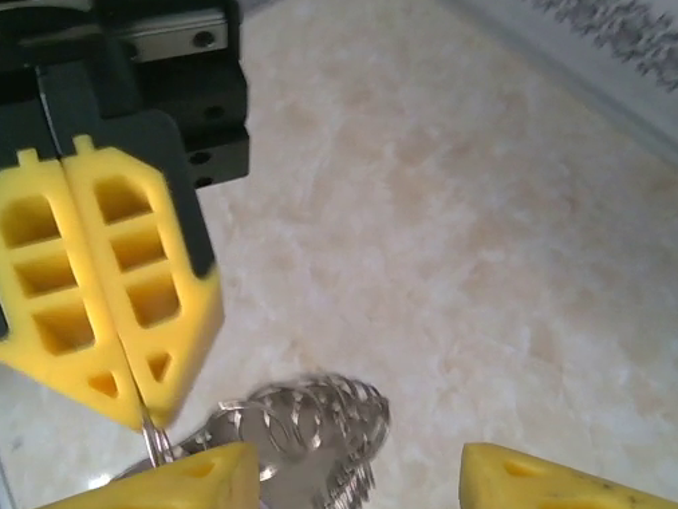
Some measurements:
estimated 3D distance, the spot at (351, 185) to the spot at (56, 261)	48.4 centimeters
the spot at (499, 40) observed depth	67.8 centimeters
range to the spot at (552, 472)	7.6 centimeters
